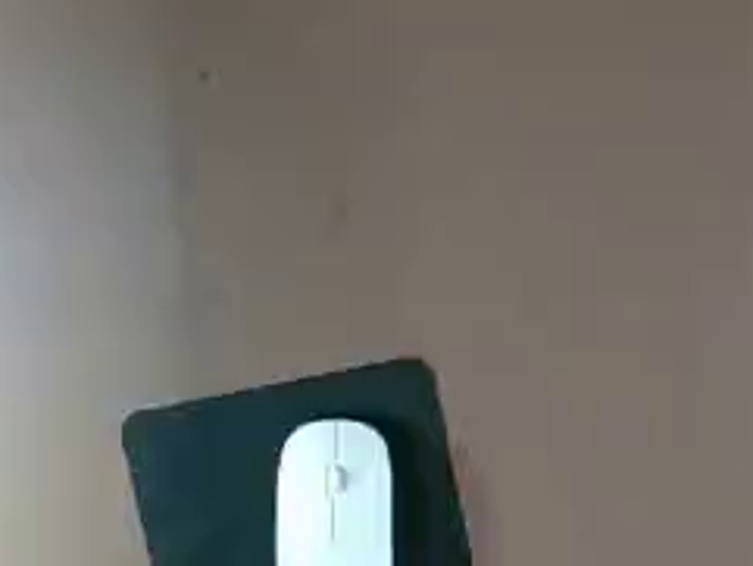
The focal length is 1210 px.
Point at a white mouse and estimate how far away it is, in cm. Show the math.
Position in the image: (332, 483)
Edge pixels: (276, 528), (392, 528)
Size in pixels = 392 − 276 = 116 px
Physical size ≈ 5.7 cm
Distance from the camera = focal length × physical size / size in pixels = 1210 × 5.7 / 116 = 59.5 cm
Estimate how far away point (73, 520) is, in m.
0.622
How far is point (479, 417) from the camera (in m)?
0.619
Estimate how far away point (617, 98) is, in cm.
60.6
